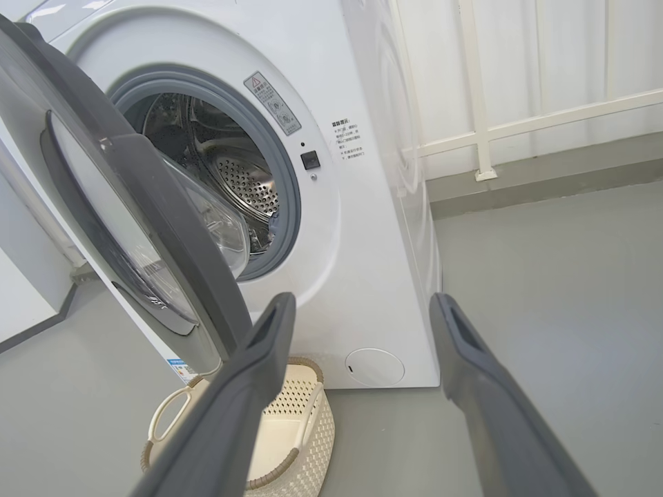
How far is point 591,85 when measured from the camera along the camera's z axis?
0.978 metres

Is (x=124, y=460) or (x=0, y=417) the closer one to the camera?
(x=124, y=460)

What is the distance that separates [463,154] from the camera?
1.167 meters

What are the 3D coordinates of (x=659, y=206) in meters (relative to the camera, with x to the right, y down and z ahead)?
(0.865, -0.110, 0.829)

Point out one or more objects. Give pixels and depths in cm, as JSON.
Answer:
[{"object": "grey skirting strip", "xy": [601, 166], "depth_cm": 100.0}]

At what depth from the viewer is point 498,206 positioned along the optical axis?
1.118m

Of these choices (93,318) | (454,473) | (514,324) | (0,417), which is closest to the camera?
(454,473)

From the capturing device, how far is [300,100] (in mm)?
391

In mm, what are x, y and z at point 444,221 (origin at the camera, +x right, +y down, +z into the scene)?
(397, -97, 1183)

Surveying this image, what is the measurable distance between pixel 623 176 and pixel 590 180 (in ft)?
0.300

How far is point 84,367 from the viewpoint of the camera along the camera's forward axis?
3.567 ft

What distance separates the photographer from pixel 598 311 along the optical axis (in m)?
0.610

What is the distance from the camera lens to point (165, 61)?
1.340 ft

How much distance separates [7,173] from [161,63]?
154.2 cm

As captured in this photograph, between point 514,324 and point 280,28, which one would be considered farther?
point 514,324

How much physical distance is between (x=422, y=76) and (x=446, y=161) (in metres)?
0.293

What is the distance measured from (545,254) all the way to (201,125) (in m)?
0.874

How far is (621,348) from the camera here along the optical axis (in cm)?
53.0
